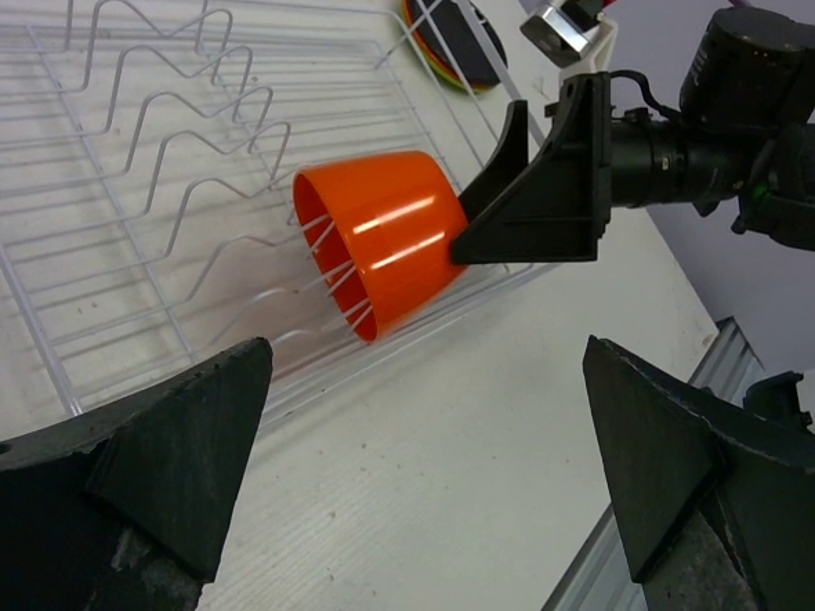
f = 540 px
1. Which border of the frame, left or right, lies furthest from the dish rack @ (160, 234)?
right
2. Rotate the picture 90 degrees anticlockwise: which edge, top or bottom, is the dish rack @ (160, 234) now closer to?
bottom
